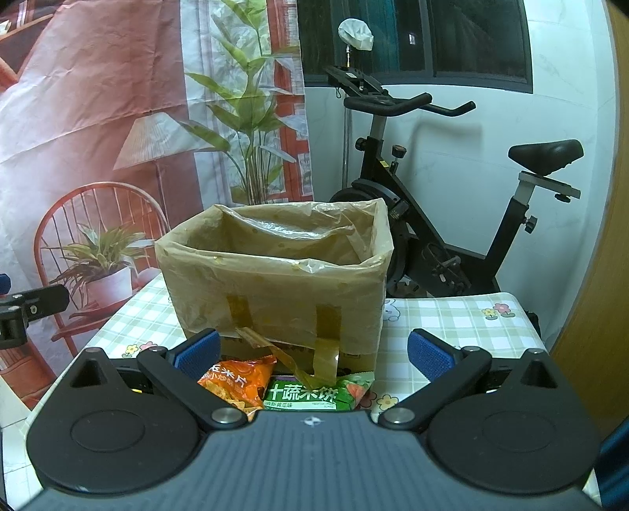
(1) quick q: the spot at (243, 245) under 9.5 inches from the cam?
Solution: Nope
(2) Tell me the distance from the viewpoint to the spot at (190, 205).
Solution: Approx. 29.7 inches
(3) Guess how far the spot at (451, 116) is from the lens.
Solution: Approx. 37.3 inches
